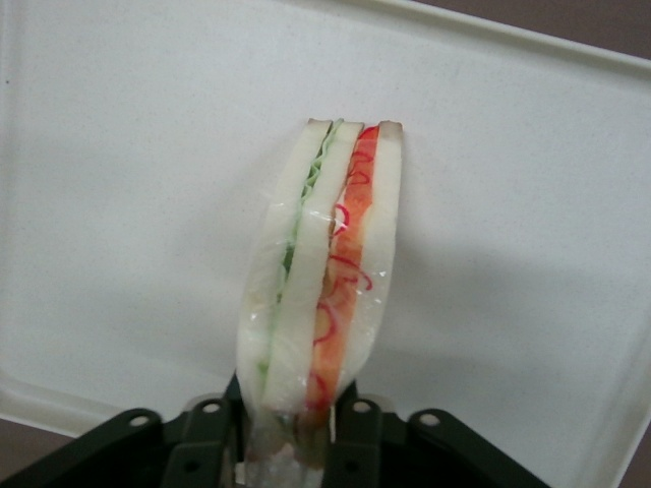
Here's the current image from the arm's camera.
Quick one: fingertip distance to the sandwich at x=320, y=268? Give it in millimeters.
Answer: About 53 mm straight-line.
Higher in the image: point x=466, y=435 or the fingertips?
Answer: In the image, the fingertips appear higher than point x=466, y=435.
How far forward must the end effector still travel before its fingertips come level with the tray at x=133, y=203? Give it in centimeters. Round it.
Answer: Estimated 6 cm.
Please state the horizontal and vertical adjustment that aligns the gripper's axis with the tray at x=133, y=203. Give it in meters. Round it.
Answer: The gripper should go 0.09 m to the left and 0.07 m up.
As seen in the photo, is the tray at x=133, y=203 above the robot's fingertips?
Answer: Yes.
